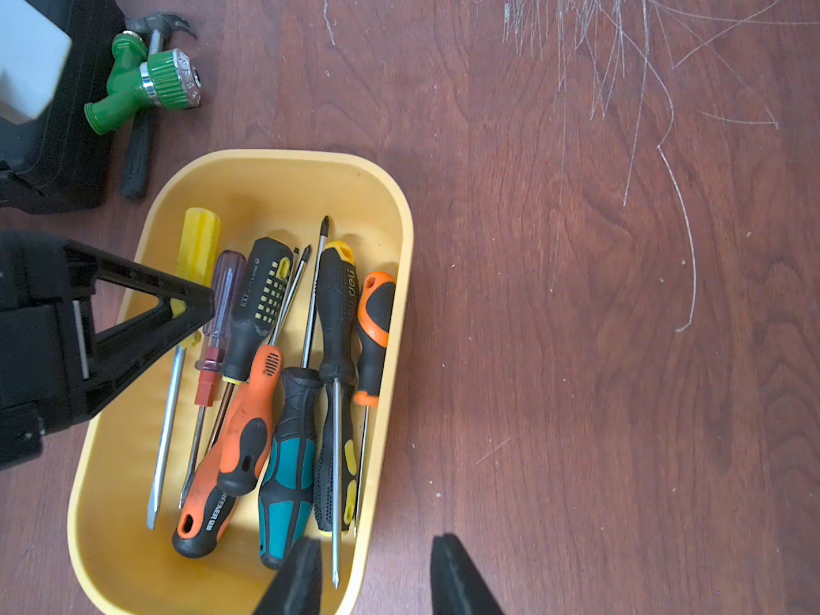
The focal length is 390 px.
(1) how far forward must the claw go to be level with the orange-and-black screwdriver @ (227,454)
Report lengths in centimeters.
Solution: Counting only the direction the gripper points, the orange-and-black screwdriver @ (227,454) is ahead of the jaw tips by 10.4 cm.
(2) How far back from the lens is the teal-and-black screwdriver @ (290,478)? Report lengths in centimeters.
Solution: Along the camera's viewing axis, the teal-and-black screwdriver @ (290,478) is 22.2 cm out.
(3) left or right of the jaws: the teal-and-black screwdriver @ (290,478)
Solution: Relative to the gripper, the teal-and-black screwdriver @ (290,478) is on the left.
(4) sideways move needed to align with the orange-and-black screwdriver @ (227,454)? Report lengths in centimeters.
Solution: To be in line with the orange-and-black screwdriver @ (227,454), the fingertips should slide 8.6 cm left.
